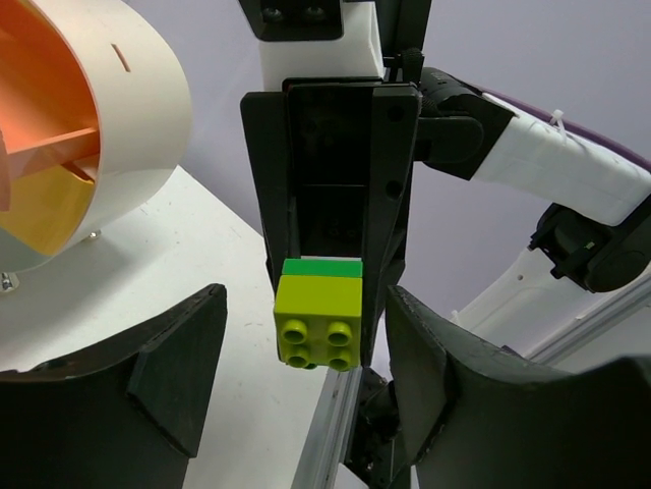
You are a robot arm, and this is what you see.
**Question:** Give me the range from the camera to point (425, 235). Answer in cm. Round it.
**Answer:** Somewhere near 77cm.

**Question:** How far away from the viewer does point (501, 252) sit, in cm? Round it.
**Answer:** Around 75cm.

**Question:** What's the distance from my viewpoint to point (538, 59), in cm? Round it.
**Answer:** Approximately 62cm.

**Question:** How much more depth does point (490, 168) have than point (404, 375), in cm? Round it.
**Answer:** About 20cm further away.

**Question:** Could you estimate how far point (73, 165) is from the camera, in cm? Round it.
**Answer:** It's 29cm away.

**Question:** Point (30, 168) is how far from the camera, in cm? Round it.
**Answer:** Roughly 25cm.

